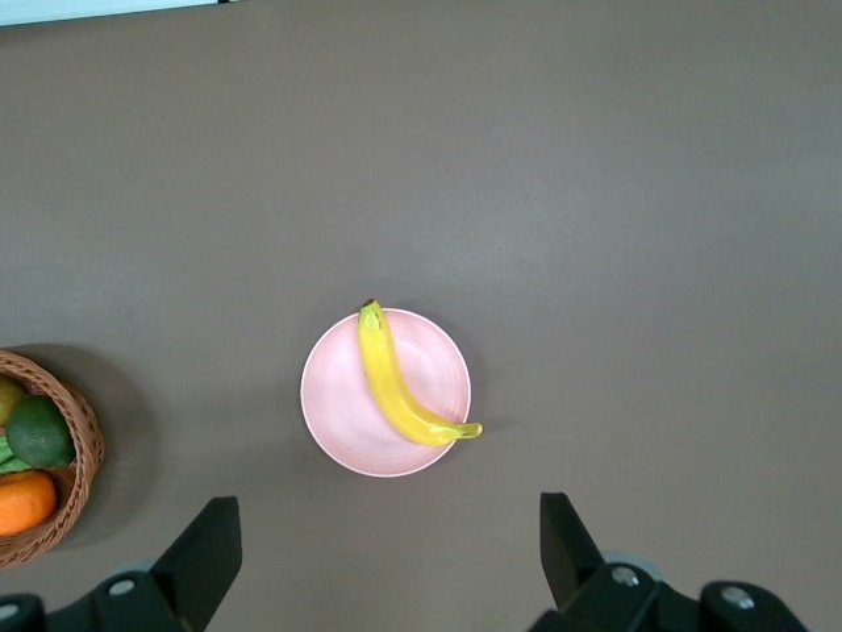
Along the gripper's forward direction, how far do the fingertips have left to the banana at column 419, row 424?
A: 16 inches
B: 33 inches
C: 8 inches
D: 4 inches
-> A: 16 inches
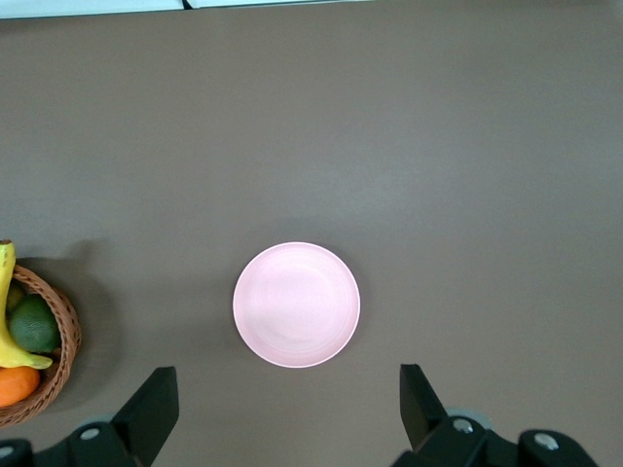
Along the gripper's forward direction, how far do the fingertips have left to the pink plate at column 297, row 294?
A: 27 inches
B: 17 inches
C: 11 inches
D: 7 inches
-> B: 17 inches
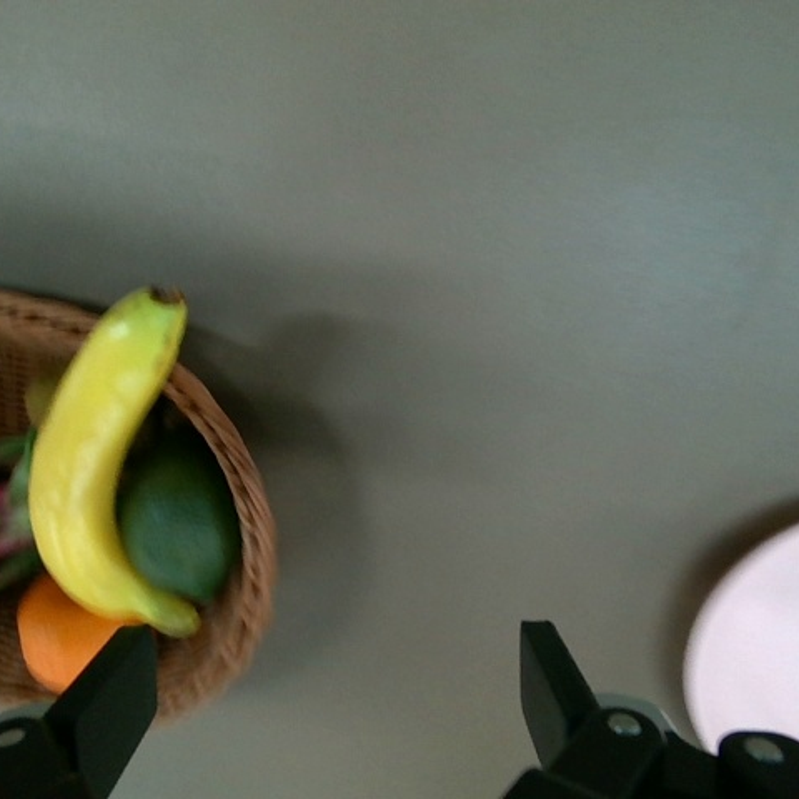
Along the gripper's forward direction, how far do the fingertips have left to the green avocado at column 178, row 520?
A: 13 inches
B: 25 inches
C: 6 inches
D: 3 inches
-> C: 6 inches
